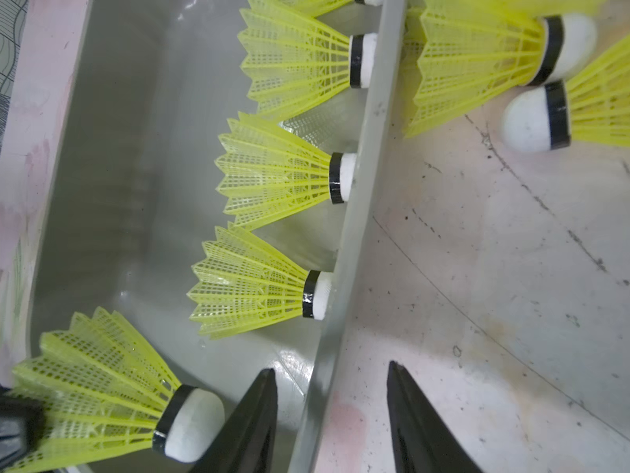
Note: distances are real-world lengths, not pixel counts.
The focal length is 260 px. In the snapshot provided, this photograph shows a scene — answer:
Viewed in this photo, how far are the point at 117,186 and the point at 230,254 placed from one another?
17.8 centimetres

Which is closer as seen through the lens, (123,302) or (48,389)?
(48,389)

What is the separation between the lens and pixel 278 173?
0.138 meters

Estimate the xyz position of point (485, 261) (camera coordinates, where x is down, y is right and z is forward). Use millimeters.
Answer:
(12, 86, 129)

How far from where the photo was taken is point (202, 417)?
122 millimetres

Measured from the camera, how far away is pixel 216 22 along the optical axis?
0.231 m

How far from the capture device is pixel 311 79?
14.4 centimetres

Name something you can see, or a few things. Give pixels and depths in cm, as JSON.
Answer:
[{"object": "box", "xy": [363, 184], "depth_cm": 9.7}]

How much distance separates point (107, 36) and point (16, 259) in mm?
363

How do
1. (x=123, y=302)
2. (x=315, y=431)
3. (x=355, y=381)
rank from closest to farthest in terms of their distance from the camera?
1. (x=315, y=431)
2. (x=355, y=381)
3. (x=123, y=302)

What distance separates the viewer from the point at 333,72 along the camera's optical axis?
0.479ft

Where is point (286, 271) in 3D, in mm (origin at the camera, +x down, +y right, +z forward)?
(18, -15, 147)

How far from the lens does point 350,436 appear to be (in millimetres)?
156

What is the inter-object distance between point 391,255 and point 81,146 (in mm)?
257

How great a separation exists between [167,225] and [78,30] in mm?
333

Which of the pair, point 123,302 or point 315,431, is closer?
point 315,431

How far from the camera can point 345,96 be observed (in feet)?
0.547

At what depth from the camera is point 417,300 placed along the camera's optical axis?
0.143 m
